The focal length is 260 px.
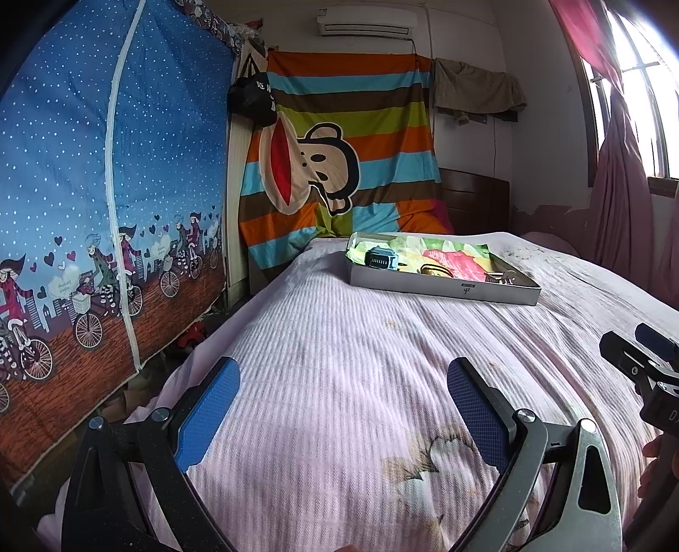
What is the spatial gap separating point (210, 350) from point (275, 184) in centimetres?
124.8

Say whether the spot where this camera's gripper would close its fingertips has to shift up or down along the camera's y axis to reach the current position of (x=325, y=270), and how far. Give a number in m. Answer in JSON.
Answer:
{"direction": "up", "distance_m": 0.060}

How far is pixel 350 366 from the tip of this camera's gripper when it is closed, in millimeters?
72

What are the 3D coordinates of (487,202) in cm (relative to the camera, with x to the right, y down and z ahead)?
(111.4, -63.5, 168.4)

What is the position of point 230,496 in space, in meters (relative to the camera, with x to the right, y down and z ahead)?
(-0.057, 0.109, 0.093)

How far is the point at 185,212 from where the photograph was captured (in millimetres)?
797

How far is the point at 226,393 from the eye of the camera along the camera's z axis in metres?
0.096

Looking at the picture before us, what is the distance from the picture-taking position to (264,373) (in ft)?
0.583

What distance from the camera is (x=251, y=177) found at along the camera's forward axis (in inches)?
54.15

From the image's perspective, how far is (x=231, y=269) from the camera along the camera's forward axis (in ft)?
4.611

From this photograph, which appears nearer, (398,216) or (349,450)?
(349,450)

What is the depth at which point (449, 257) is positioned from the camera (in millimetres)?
553

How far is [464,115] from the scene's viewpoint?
145.0 centimetres

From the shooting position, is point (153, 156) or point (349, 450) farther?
point (153, 156)

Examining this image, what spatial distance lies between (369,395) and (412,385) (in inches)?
1.53

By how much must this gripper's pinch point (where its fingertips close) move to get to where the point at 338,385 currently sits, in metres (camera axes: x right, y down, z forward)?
(-0.001, 0.035, 0.043)

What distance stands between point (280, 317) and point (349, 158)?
62.14 inches

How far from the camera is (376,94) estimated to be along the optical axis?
4.862 feet

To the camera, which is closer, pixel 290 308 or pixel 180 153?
pixel 290 308

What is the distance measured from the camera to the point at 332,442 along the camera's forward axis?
13.2 cm

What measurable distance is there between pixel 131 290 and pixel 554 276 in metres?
1.088

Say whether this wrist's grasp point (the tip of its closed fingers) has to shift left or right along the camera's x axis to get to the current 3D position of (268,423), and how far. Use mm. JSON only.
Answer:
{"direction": "left", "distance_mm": 43}

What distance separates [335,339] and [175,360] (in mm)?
1002

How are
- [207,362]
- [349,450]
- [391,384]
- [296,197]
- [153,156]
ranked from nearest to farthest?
[349,450]
[391,384]
[207,362]
[153,156]
[296,197]

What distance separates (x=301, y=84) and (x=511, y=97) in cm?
159.6

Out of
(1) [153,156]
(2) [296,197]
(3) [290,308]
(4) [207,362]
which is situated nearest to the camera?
(3) [290,308]

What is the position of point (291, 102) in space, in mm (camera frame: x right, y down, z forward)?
(-334, -1229, 1412)
